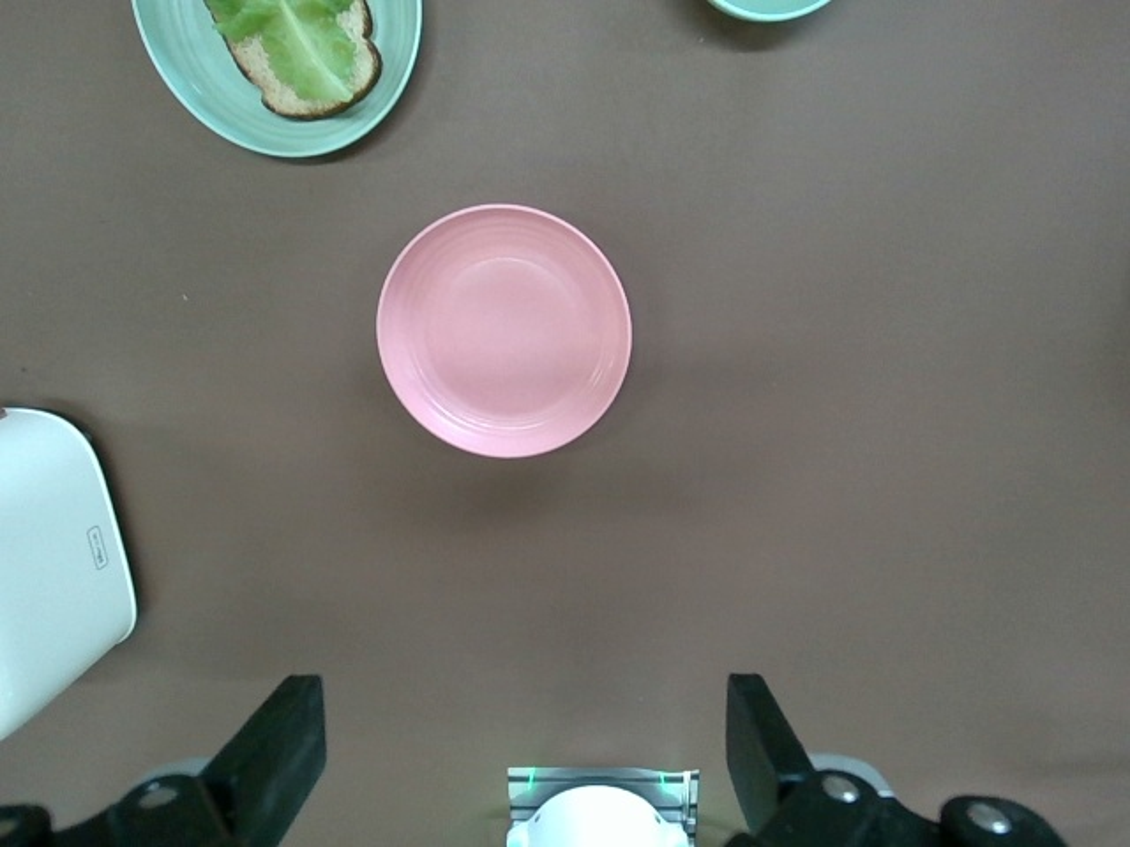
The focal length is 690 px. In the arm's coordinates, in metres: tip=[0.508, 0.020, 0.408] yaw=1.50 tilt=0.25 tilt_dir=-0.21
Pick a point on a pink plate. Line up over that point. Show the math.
Pink plate: pixel (504, 322)
Going straight down, the gripper lands at: (573, 338)
Offset right in the picture ≈ -0.056 m
Offset up in the picture ≈ 0.014 m
Picture right, in the arm's axes = (cos(yaw), sin(yaw)) = (cos(1.50), sin(1.50)) = (0.071, 0.997)
Picture up, in the arm's axes = (-sin(yaw), cos(yaw)) = (-0.997, 0.071)
Move = offset right × picture right + offset up × picture up = -0.056 × (0.071, 0.997) + 0.014 × (-0.997, 0.071) = (-0.018, -0.055) m
Goal = tip + move = (0.508, 0.020) + (-0.018, -0.055) = (0.490, -0.035) m
Length of the move = √((-0.018)² + (-0.055)²) = 0.058 m
Already lined up (within 0.02 m)? 0.058 ≥ 0.02, so no
